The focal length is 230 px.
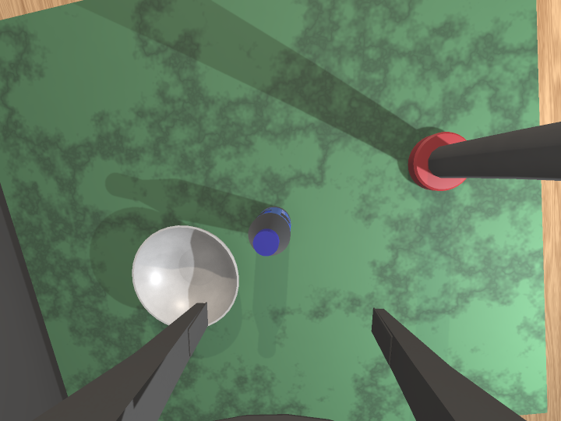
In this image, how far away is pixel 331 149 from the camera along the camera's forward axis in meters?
0.376

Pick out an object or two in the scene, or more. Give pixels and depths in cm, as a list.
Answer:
- bottle [266,235]: 26.3 cm
- bowl [185,274]: 41.4 cm

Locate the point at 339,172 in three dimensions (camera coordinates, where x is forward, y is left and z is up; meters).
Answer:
(0.381, -0.098, 0.063)

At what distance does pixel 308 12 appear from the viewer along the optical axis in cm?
35.1

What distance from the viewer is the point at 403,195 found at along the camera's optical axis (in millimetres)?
380

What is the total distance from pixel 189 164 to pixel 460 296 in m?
0.523

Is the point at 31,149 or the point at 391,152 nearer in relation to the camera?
the point at 391,152

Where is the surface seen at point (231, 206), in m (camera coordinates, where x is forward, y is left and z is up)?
(0.398, 0.086, 0.006)

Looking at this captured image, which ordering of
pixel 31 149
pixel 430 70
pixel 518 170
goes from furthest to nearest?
pixel 31 149, pixel 430 70, pixel 518 170

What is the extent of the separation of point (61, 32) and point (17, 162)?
0.771 ft

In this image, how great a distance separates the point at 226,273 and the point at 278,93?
0.316 metres

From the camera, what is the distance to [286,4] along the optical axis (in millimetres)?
352

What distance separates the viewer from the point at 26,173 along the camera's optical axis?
40.8cm

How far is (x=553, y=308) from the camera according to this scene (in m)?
1.215

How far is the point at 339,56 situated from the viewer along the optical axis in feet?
1.173

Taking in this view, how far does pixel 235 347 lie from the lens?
433mm

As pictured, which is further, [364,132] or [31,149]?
[31,149]

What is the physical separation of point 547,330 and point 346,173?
1.730 metres
